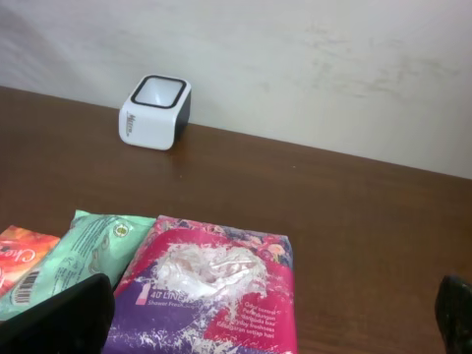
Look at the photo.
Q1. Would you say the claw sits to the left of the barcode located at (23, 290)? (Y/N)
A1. N

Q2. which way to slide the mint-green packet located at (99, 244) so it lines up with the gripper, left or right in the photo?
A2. right

